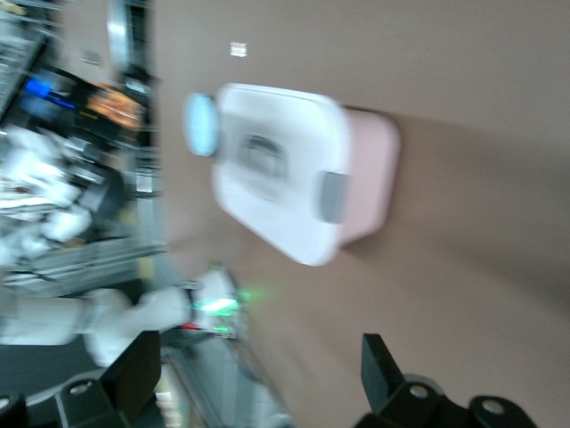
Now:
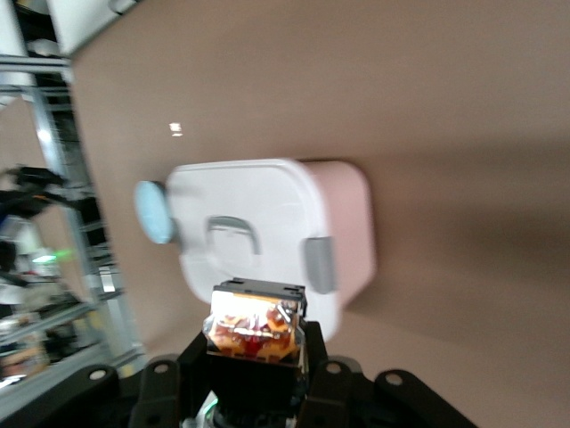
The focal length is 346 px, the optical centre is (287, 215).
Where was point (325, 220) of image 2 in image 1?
[346, 160]
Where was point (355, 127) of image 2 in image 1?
[401, 84]
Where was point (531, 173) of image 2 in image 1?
[546, 163]
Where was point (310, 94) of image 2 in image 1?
[369, 41]
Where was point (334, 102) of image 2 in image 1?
[389, 55]
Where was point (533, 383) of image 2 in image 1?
[486, 348]
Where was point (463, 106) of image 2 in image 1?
[506, 84]
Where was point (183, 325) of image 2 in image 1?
[206, 234]
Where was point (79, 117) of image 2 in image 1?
[155, 18]
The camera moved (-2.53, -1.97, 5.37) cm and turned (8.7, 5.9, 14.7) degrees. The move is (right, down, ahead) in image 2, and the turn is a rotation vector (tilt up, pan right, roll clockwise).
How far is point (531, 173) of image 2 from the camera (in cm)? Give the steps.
Match in image 1: (546, 163)
Lens distortion: small
Corrected for the turn = (546, 163) rotated by (-8.7, -5.9, -14.7) degrees = (476, 163)
Parallax in x = 476 - 531 = -55 px
Pixels from centre = 476 - 287 = 189 px
Depth = (focal length × move right - pixels from centre × move ahead) / parallax = (346 × (-2.53) - 189 × 5.37) / (-55) = (-875.38 - 1014.93) / (-55) = -1890.31 / (-55) = 34.4 cm
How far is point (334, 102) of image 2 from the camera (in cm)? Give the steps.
Match in image 1: (389, 55)
Lens distortion: small
Corrected for the turn = (389, 55) rotated by (-8.7, -5.9, -14.7) degrees = (313, 103)
Parallax in x = 313 - 334 = -21 px
Pixels from centre = 313 - 287 = 26 px
Depth = (focal length × move right - pixels from centre × move ahead) / parallax = (346 × (-2.53) - 26 × 5.37) / (-21) = (-875.38 - 139.62) / (-21) = -1015 / (-21) = 48.3 cm
